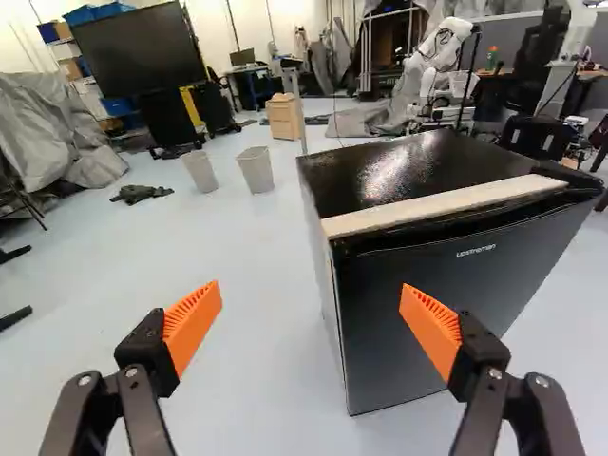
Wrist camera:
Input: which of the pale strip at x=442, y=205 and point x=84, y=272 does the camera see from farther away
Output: point x=84, y=272
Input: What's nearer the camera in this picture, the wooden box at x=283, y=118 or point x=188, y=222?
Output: point x=188, y=222
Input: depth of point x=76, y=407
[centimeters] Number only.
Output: 8
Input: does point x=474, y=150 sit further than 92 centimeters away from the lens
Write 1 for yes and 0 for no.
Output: 0
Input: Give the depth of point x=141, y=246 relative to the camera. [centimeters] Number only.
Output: 182
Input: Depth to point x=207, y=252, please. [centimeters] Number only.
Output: 166
